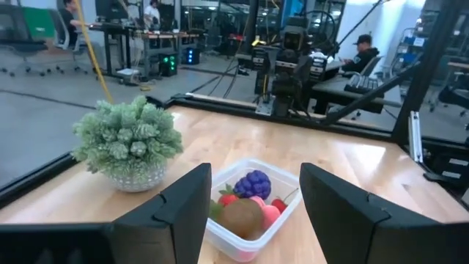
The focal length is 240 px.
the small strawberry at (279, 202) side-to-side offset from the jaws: 2.2 inches to the right.
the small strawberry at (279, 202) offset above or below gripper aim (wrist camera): 6.8 inches down.
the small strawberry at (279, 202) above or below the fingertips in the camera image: Below.
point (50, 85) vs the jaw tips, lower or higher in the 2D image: Higher.
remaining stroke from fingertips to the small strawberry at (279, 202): 8.5 inches.
